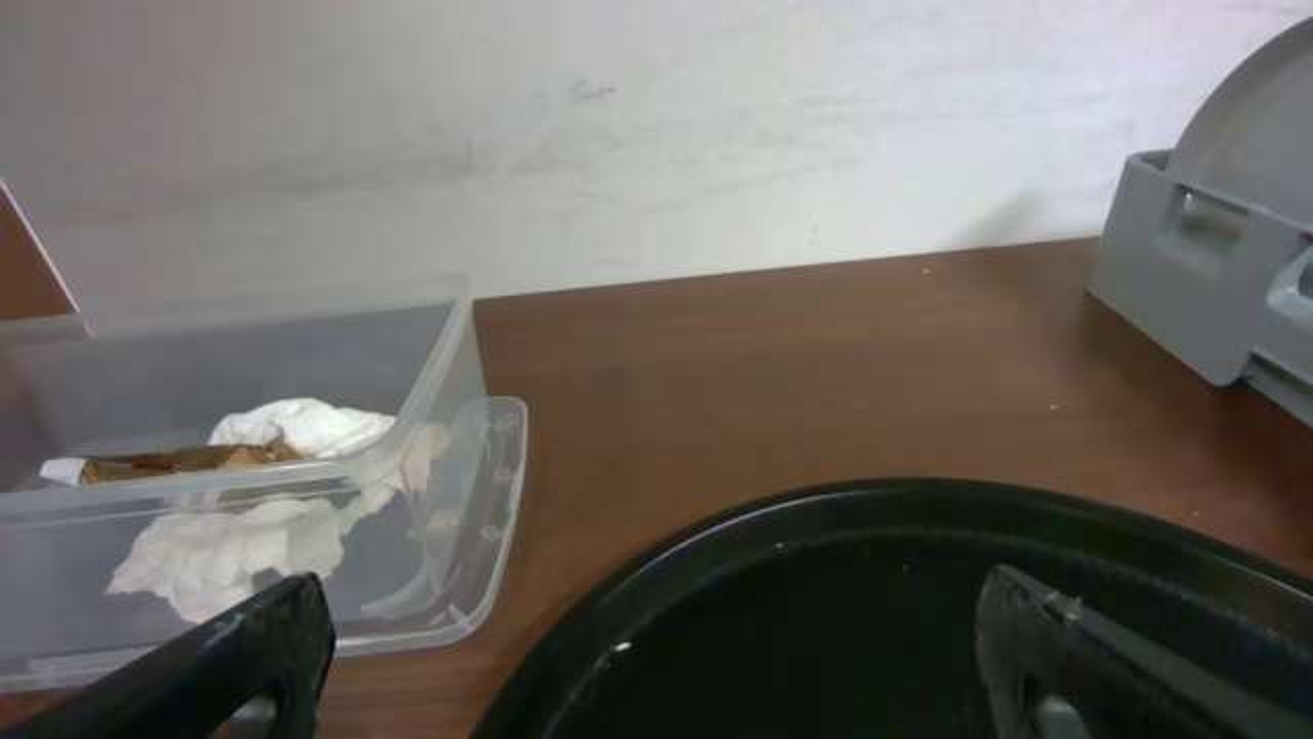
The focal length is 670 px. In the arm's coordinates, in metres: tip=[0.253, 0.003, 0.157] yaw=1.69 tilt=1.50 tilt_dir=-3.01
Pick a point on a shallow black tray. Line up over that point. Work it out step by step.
Shallow black tray: at (782, 627)
Going straight down, the gripper lands: below the picture
Offset right in the picture ≈ 0.038 m
Offset up in the picture ≈ 0.127 m
Picture right, in the arm's axes = (cos(yaw), sin(yaw)) = (cos(1.69), sin(1.69)) = (-0.119, 0.993)
Picture up, in the arm's axes = (-sin(yaw), cos(yaw)) = (-0.993, -0.119)
Move = offset right × picture right + offset up × picture up = 0.038 × (-0.119, 0.993) + 0.127 × (-0.993, -0.119) = (-0.131, 0.023) m
Target = tip + move = (0.253, 0.003) + (-0.131, 0.023) = (0.122, 0.026) m
Distance to move = √((-0.131)² + 0.023²) = 0.133 m
Lined up before moving (within 0.02 m)? 0.133 ≥ 0.02, so no
